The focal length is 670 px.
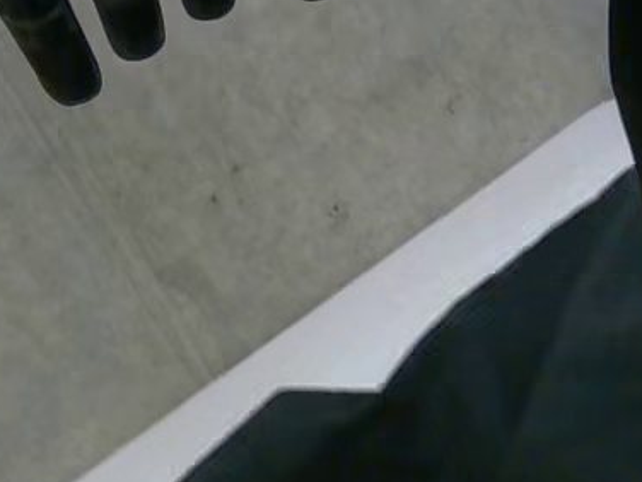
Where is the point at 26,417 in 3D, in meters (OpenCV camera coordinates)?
(-0.260, 0.157, 0.593)

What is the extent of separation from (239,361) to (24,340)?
202 mm

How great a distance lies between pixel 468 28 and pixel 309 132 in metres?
0.26

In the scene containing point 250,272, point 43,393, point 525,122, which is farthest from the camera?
point 525,122

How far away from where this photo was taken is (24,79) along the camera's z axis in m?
0.61

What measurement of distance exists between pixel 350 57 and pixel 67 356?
43.1 centimetres

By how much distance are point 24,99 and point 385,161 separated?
14.79 inches

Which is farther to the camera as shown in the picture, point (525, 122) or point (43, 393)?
point (525, 122)

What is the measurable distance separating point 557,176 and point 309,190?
258mm

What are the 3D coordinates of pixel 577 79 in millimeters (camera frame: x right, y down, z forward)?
(348, -218, 901)

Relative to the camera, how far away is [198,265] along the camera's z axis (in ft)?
2.19

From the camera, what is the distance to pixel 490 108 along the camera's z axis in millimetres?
835

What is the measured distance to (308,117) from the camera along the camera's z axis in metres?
0.73

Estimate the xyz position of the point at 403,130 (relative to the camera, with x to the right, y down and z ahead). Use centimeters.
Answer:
(9.6, -12.7, 77.7)

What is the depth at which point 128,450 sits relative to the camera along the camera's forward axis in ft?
1.99

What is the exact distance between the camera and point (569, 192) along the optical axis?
613 mm

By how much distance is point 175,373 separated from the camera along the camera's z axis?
25.61 inches

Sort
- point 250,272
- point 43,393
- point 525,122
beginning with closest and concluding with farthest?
point 43,393, point 250,272, point 525,122

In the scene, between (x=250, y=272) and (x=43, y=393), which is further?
(x=250, y=272)

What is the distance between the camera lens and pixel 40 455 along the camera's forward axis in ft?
1.95

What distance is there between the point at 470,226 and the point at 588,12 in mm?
435

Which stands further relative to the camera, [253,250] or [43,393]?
[253,250]

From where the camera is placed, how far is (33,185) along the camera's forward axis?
60.5cm
